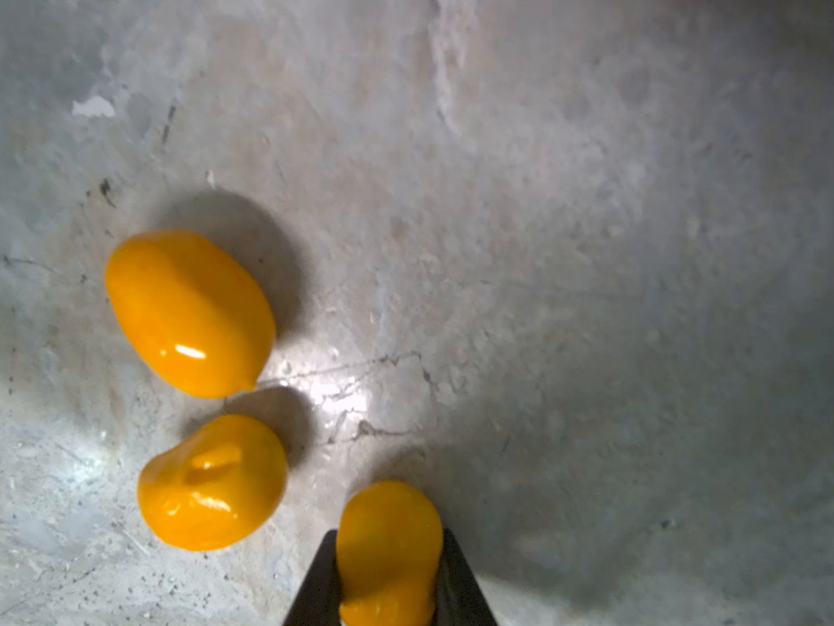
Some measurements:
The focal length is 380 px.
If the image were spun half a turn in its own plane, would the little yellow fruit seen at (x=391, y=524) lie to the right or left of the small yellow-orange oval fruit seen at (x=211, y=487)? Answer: left
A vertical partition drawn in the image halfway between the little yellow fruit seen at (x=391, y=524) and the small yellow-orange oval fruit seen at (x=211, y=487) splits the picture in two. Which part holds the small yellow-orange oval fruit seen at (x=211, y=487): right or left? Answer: left
